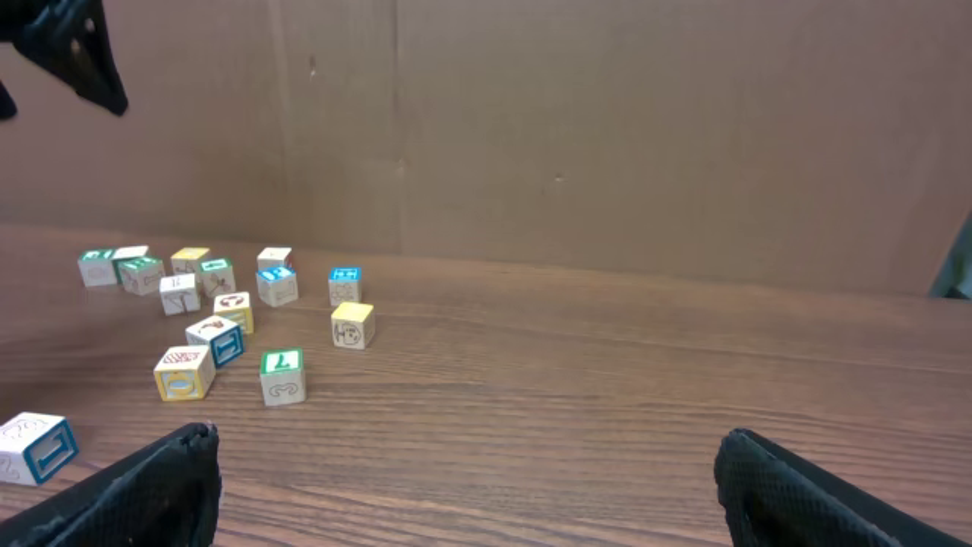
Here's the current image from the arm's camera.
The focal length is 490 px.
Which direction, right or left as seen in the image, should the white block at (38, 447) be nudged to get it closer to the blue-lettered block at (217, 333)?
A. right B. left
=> A
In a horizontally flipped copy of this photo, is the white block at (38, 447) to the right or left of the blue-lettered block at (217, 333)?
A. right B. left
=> A
